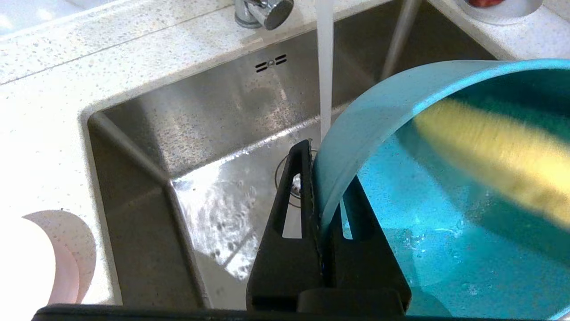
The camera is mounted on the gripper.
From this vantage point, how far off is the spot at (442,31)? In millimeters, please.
418 millimeters.
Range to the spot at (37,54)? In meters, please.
0.38 meters.
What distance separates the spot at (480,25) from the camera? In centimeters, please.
38 centimeters.
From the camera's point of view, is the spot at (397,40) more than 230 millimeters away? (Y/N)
Y.
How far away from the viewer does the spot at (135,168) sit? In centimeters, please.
42 centimeters.
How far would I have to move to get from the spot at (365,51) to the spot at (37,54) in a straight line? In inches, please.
19 inches.
